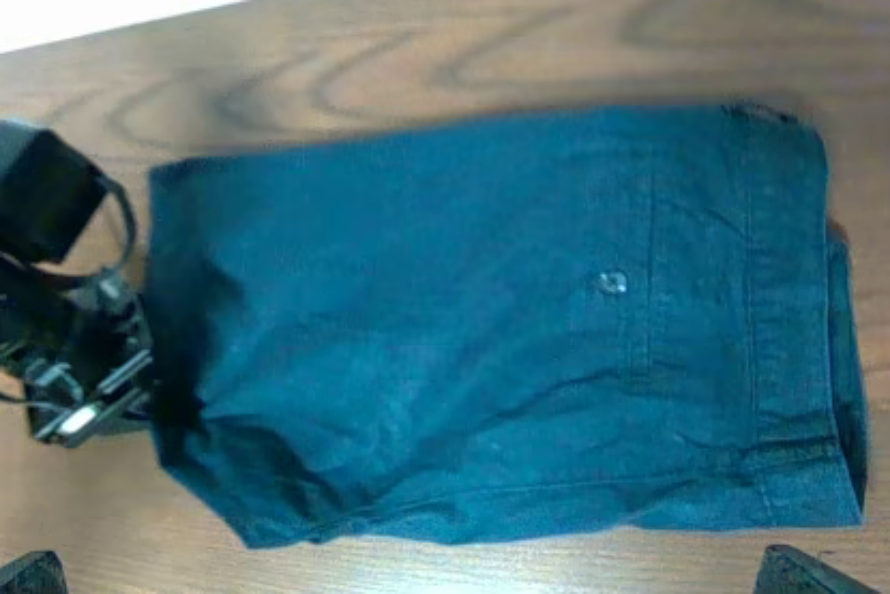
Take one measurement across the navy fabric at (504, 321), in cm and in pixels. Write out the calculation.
Real span ≈ 27.9 cm
Edge pixels: (495, 119), (514, 537)
Span in pixels = √((514 − 495)² + (537 − 119)²) = 418 px
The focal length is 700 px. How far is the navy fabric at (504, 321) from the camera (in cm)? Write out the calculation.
Distance from the camera = focal length × real span ÷ span in pixels = 700 × 27.9 ÷ 418 = 46.7 cm
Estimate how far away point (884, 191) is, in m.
0.408
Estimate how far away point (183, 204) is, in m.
0.565
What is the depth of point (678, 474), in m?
0.398
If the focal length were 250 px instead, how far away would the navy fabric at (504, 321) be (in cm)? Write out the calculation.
Distance from the camera = focal length × real span ÷ span in pixels = 250 × 27.9 ÷ 418 = 16.7 cm
